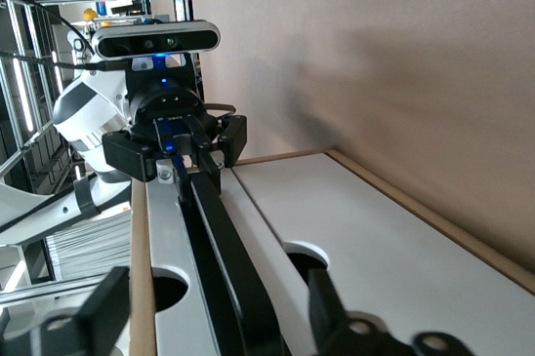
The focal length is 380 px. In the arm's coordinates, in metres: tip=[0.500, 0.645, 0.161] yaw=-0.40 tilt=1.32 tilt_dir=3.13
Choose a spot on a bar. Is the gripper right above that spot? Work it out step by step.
Bar: at (215, 232)
Going straight down, the gripper lands at: (514, 214)
Gap right in the picture: about -0.022 m
Gap up in the picture: about 0.009 m (as if seen from straight overhead; perspective puts the point's pixel below the landing spot)
Picture right, in the arm's axes = (cos(yaw), sin(yaw)) = (cos(-0.40), sin(-0.40)) = (0.921, -0.389)
Picture up, in the arm's axes = (-sin(yaw), cos(yaw)) = (0.389, 0.921)
Move = gap right * picture right + gap up * picture up = -0.022 * (0.921, -0.389) + 0.009 * (0.389, 0.921) = (-0.017, 0.017) m
Goal = tip + move = (0.500, 0.645) + (-0.017, 0.017) = (0.483, 0.662) m
Distance to move = sqrt((-0.017)^2 + 0.017^2) = 0.024 m
Lined up (within 0.02 m)? 0.024 >= 0.02, so no
